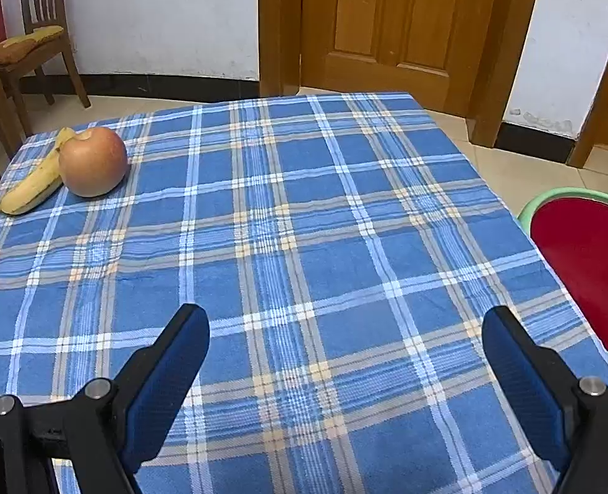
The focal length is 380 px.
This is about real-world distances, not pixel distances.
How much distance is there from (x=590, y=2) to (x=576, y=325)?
128.2 cm

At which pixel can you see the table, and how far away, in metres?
(291,229), 0.319 metres

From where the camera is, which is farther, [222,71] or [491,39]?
[222,71]

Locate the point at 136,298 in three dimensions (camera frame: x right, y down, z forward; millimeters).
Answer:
(-128, 42, 270)

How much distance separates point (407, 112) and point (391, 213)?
20.3cm

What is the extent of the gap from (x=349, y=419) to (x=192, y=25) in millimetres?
1553

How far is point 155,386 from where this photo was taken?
82 mm

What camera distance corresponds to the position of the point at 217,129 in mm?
422

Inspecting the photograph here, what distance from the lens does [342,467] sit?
0.637ft

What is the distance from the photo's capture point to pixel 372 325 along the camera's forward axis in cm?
25.8

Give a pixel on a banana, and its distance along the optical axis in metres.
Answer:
(31, 182), 0.317 metres

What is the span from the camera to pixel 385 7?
4.188ft

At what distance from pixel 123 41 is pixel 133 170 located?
1498 mm

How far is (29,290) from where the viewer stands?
10.52 inches

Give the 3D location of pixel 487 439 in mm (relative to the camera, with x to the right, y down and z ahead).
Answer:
(110, 125, 197)

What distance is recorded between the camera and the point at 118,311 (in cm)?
26.2

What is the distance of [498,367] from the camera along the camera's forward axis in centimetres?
9.7

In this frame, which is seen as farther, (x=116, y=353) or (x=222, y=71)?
(x=222, y=71)

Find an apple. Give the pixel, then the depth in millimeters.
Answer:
[93, 161], 309 millimeters

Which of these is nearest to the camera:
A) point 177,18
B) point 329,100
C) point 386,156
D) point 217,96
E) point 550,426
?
point 550,426
